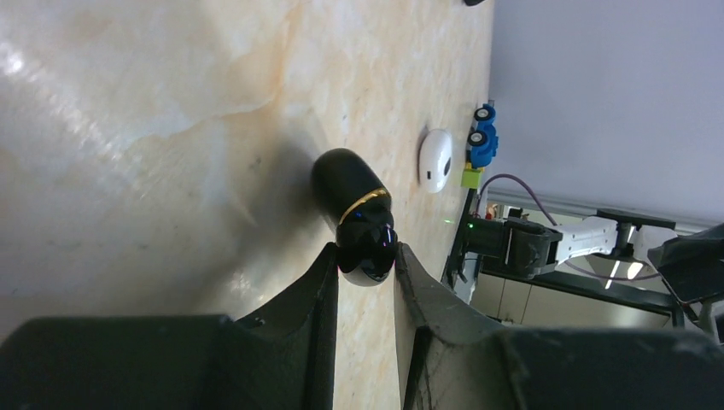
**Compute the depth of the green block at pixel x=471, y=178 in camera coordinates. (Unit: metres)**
0.575

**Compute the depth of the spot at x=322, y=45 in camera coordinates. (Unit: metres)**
0.149

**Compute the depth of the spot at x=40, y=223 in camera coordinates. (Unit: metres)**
0.070

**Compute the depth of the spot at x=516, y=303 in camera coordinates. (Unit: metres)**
4.258

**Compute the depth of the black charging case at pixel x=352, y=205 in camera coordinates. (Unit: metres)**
0.125

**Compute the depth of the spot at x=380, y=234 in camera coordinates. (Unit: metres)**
0.124

